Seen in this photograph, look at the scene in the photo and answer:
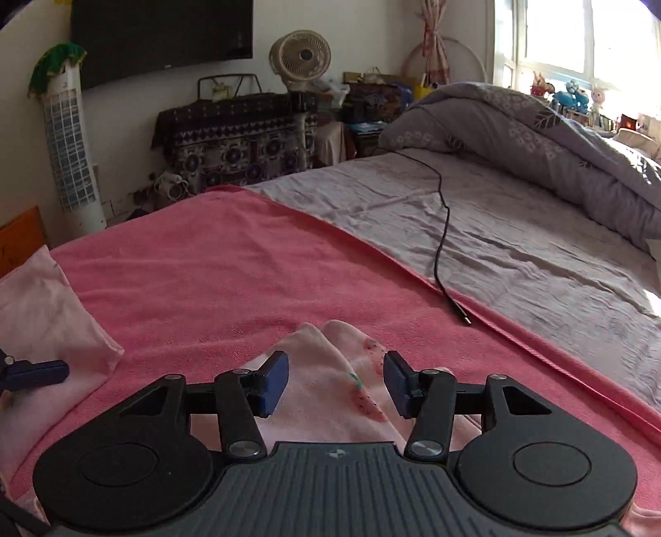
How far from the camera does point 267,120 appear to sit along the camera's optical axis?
4.157ft

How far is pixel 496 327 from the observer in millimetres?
246

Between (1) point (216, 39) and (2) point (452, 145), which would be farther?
(1) point (216, 39)

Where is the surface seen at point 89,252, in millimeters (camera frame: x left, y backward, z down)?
(322, -306, -42)

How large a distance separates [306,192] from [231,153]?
0.96m

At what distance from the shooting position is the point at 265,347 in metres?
0.22

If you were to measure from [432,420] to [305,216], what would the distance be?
0.35 metres

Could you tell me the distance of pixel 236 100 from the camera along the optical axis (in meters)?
1.13

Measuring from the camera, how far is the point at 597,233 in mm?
450

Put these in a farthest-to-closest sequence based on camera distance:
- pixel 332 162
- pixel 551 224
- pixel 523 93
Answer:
pixel 332 162, pixel 523 93, pixel 551 224

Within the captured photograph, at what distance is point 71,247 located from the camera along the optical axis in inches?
12.16

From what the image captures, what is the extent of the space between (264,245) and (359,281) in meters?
0.12

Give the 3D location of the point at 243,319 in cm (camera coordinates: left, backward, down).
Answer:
(7.7, -24.8, 2.8)

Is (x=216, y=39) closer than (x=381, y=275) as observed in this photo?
No

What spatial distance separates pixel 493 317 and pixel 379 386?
5.28 inches

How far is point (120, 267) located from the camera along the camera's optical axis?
0.958 feet

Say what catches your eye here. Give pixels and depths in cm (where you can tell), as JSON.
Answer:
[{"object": "grey flowered quilt", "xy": [537, 136], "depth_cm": 56.4}, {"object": "patterned covered table", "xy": [231, 136], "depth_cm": 120.2}, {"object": "fan", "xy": [300, 54], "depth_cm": 105.6}, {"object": "black cable", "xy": [444, 231]}]

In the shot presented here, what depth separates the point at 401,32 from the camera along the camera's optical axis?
1831 mm
